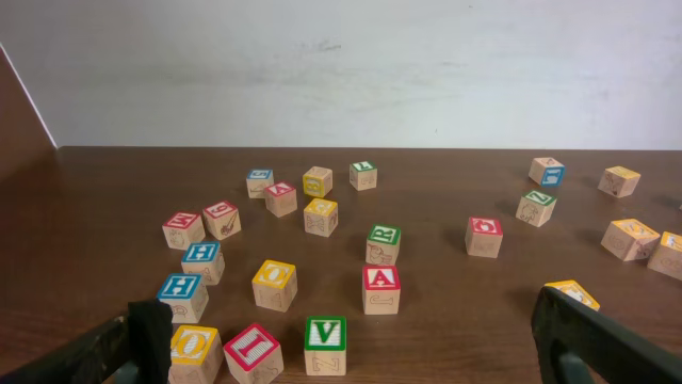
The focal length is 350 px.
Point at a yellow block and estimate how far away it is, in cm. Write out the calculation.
Position in the image: (275, 271)
Edges: (259, 270), (289, 277)
Apparent span = sqrt((289 - 259)^2 + (277 - 270)^2) = 31 px
Actual span: about 2.9 cm
Depth = focal length * actual span / apparent span = 350 * 2.9 / 31 = 32.7 cm
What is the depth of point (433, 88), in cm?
57.0
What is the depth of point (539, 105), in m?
0.58
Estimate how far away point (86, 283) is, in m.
0.34
